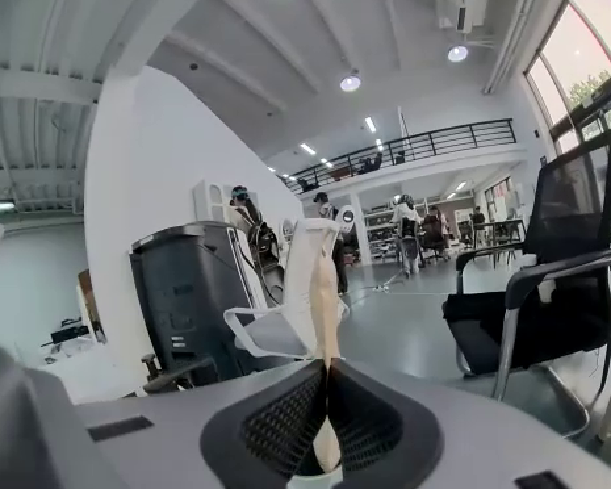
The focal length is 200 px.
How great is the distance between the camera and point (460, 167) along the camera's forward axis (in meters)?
4.03

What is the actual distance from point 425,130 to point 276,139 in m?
4.40

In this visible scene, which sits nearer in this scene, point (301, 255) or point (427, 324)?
point (301, 255)

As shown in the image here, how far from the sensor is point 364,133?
5659 millimetres

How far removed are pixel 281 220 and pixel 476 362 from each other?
3.82 m

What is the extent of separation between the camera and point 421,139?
4.51 meters

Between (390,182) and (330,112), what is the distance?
8.953 feet

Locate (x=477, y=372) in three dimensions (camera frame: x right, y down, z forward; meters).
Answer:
(0.413, 0.308, 0.315)

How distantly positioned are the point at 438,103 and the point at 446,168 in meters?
2.00

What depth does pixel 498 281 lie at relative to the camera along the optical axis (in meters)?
1.71

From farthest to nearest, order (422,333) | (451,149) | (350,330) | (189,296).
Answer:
1. (451,149)
2. (350,330)
3. (422,333)
4. (189,296)

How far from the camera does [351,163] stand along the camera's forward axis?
5.66 m

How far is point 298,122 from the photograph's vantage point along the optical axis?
18.461 feet

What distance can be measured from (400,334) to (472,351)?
108.9cm

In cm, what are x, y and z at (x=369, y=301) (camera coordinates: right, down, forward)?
(80.6, 71.9, 233.8)

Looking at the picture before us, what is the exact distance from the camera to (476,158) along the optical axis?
12.401 feet

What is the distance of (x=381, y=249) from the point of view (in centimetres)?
518.7

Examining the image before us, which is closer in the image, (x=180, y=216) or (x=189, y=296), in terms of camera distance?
(x=189, y=296)

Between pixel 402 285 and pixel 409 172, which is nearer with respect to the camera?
pixel 402 285

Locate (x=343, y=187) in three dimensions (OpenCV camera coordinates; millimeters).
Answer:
(1066, -1653, 5546)

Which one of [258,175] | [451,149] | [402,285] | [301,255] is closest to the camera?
[301,255]

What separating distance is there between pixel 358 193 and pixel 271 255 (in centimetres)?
420.9

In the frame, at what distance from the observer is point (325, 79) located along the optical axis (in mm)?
4608
